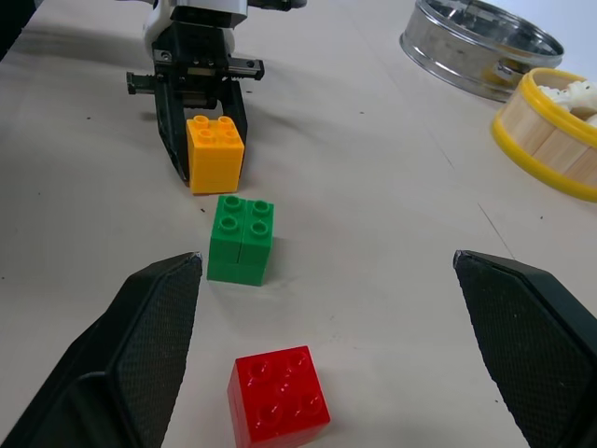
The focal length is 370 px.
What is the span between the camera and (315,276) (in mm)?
223

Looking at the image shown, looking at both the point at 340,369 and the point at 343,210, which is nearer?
the point at 340,369

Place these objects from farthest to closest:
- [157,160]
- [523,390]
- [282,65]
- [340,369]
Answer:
1. [282,65]
2. [157,160]
3. [340,369]
4. [523,390]

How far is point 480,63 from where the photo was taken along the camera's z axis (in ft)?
1.596

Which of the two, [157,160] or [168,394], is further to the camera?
[157,160]

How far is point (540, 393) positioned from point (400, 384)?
129 millimetres

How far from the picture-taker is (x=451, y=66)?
500mm

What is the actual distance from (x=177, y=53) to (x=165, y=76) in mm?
18

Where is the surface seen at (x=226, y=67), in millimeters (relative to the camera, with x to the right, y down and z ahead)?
(-46, -107, 254)

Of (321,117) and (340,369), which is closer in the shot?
(340,369)

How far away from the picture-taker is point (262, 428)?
129mm

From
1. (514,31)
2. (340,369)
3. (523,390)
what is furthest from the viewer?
(514,31)

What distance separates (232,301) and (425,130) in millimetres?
295

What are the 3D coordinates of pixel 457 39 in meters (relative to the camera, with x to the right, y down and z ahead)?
(0.215, -0.240, 0.482)

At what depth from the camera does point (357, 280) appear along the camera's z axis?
9.00 inches

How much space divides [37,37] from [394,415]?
1.280ft

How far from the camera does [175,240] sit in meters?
0.214

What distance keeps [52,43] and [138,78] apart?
122mm

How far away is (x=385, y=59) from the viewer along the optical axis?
50.3cm

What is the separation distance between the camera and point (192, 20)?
0.243 m

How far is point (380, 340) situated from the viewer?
204mm

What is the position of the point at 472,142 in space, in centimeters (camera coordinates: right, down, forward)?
(19.6, -8.9, 40.5)

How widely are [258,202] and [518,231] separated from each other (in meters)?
0.237
